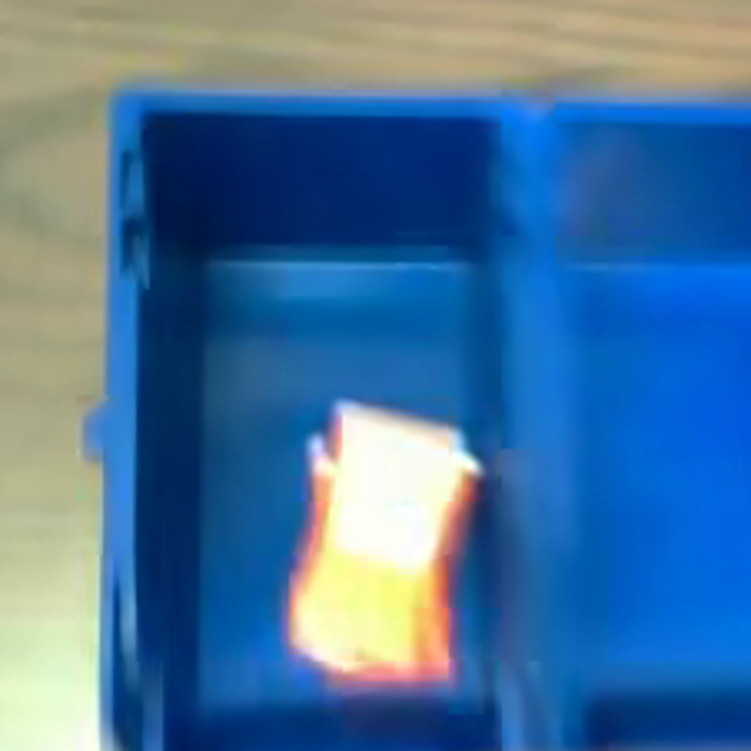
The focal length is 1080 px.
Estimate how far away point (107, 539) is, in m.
0.234
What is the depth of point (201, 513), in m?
0.318
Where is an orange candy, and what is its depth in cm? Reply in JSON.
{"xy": [377, 549], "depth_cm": 28.7}
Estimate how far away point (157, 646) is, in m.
0.259
